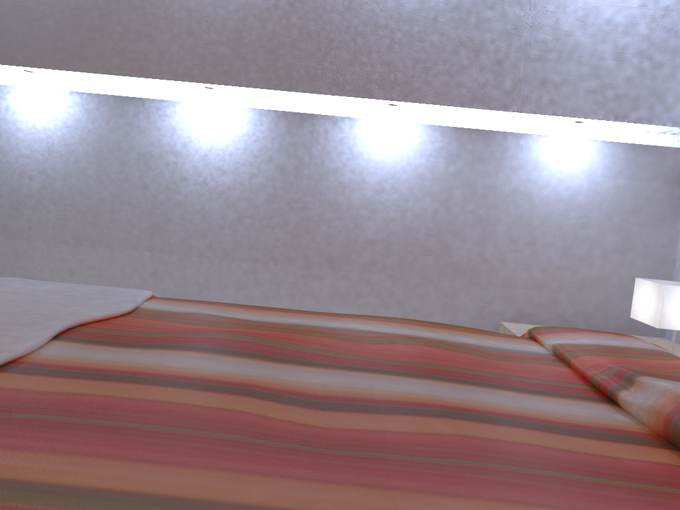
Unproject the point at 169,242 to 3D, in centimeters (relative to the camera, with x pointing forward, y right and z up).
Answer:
(322, -93, 7)

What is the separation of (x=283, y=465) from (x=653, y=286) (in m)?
2.01

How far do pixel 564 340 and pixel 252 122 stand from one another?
6.71 ft

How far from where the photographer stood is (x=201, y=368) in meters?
1.16

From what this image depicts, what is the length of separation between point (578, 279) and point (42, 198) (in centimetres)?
294

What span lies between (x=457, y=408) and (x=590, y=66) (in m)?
2.36

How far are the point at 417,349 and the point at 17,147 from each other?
2.71m

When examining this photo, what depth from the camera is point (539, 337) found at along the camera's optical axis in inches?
71.2

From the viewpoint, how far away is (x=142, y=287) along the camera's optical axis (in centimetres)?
324

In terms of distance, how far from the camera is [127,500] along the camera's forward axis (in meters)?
0.65

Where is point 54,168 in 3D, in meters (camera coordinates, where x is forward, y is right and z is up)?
(3.21, -1.55, 0.47)

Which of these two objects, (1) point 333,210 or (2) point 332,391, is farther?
(1) point 333,210

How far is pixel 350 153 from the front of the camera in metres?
3.15

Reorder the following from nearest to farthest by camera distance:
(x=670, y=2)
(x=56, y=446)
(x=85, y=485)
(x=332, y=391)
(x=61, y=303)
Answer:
(x=85, y=485) → (x=56, y=446) → (x=332, y=391) → (x=61, y=303) → (x=670, y=2)

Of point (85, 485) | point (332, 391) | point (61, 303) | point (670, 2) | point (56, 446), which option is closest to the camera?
point (85, 485)

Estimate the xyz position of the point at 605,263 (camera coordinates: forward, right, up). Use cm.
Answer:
(316, 143, -5)

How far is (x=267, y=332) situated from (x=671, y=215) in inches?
100

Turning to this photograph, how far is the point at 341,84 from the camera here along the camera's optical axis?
290 centimetres

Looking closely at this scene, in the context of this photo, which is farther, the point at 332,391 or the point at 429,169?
the point at 429,169

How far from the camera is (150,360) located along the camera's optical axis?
1184mm

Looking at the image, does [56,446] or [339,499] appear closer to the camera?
[339,499]

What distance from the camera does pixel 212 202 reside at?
3194mm

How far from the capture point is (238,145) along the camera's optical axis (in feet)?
10.4
